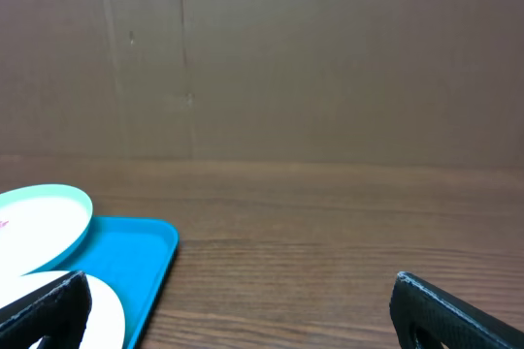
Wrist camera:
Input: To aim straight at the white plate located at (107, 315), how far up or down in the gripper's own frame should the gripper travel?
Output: down by 16.2 centimetres
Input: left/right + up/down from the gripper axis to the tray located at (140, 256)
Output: left by 11.9 centimetres, then down by 17.4 centimetres
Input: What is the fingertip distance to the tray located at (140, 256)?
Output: 31.0 centimetres
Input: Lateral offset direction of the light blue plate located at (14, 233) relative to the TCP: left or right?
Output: left
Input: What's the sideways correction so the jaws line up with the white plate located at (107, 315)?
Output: left by 11.9 centimetres
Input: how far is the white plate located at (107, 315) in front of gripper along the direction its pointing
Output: 13.0 centimetres
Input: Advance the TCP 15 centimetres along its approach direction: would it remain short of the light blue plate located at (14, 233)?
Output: yes
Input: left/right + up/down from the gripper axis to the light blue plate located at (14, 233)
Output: left by 29.2 centimetres, then down by 16.6 centimetres
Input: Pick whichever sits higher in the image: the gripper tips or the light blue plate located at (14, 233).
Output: the light blue plate located at (14, 233)
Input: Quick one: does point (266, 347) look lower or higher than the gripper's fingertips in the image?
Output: lower
